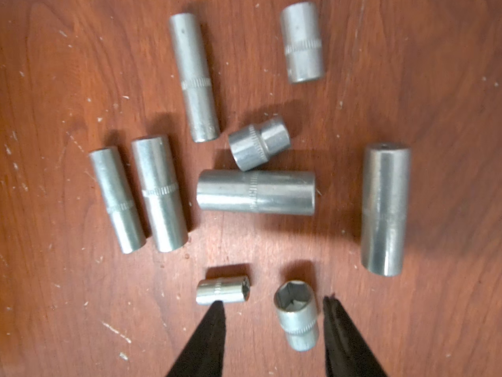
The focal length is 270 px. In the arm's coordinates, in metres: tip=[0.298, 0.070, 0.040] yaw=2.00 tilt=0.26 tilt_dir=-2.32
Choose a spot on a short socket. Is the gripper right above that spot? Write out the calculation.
Short socket: pixel (297, 320)
Going straight down, the gripper lands at: (288, 267)
Offset right in the picture ≈ 0.005 m
Offset up in the picture ≈ -0.012 m
Picture right, in the arm's axes = (cos(yaw), sin(yaw)) = (cos(2.00), sin(2.00)) = (-0.416, 0.909)
Picture up, in the arm's axes = (-sin(yaw), cos(yaw)) = (-0.909, -0.416)
Move = offset right × picture right + offset up × picture up = 0.005 × (-0.416, 0.909) + (-0.012) × (-0.909, -0.416) = (0.009, 0.010) m
Goal = tip + move = (0.298, 0.070) + (0.009, 0.010) = (0.307, 0.080) m
Length of the move = √(0.009² + 0.010²) = 0.013 m
Lined up (within 0.02 m)? 0.013 < 0.02, so yes
